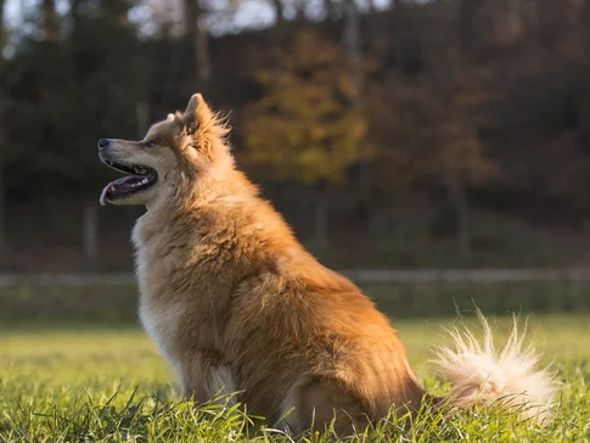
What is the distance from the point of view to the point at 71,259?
1135 inches

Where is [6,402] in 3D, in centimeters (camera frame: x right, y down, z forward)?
(-196, 123, 576)

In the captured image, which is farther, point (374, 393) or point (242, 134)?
point (242, 134)

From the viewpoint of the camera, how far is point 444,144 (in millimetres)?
28919

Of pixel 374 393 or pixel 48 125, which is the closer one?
pixel 374 393

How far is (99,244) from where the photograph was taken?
30.8m

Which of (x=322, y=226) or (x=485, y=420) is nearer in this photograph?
(x=485, y=420)

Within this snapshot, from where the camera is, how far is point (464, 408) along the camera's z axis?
467cm

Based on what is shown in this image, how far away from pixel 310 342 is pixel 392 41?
3496cm

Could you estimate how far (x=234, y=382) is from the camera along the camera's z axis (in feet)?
15.9

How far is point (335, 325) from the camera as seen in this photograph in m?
4.70

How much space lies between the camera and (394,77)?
115 feet

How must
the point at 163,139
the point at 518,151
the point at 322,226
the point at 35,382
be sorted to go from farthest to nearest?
the point at 518,151
the point at 322,226
the point at 35,382
the point at 163,139

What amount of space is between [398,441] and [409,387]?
58 cm

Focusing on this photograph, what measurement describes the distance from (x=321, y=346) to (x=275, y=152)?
940 inches

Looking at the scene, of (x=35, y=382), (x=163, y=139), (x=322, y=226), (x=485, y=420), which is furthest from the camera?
(x=322, y=226)

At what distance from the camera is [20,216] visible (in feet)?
106

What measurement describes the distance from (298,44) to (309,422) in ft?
83.8

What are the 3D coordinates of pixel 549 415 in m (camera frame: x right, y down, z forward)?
(1.45, 1.11, 4.75)

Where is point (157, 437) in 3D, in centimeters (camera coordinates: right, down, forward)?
(-69, 108, 421)

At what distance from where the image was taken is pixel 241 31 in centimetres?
4114

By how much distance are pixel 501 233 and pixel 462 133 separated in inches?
153

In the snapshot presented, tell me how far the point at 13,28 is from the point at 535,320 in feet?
76.4
